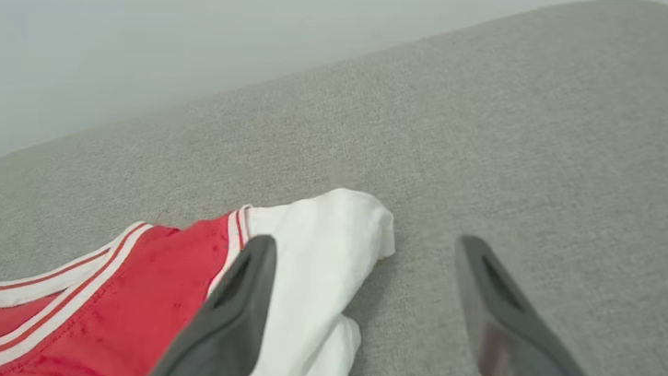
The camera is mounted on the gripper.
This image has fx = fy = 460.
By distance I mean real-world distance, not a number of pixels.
Any idea how far the spot at pixel (49, 156) is from the spot at pixel (76, 337)? Answer in a sentence.
=> A straight line from the spot at pixel (49, 156) to the spot at pixel (76, 337) would be 26.1cm long.
What's the range from the camera to the spot at pixel (424, 206)? Answer in a sentence.
=> The spot at pixel (424, 206) lies at roughly 25.5cm from the camera.
Between the spot at pixel (424, 206) and the spot at pixel (160, 222), what's the distance? Answer in a sentence.
=> The direct distance between the spot at pixel (424, 206) and the spot at pixel (160, 222) works out to 17.3cm.
